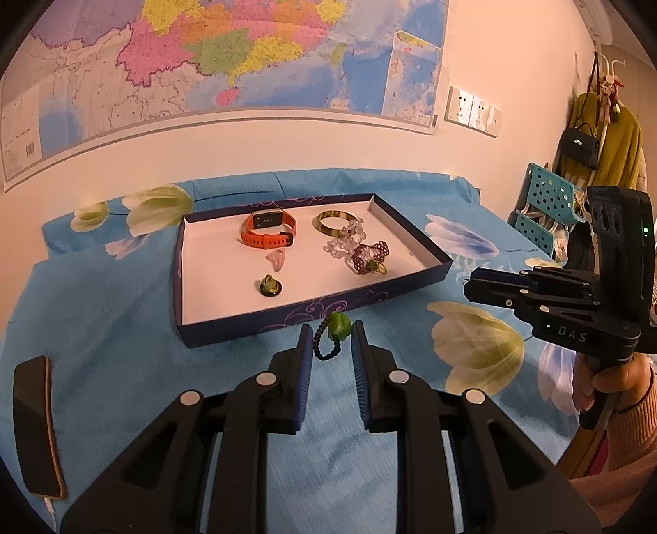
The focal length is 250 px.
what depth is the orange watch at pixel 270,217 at 32.9 cm
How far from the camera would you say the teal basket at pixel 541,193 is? 70.9 cm
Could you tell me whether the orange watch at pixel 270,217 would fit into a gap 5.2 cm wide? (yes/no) No
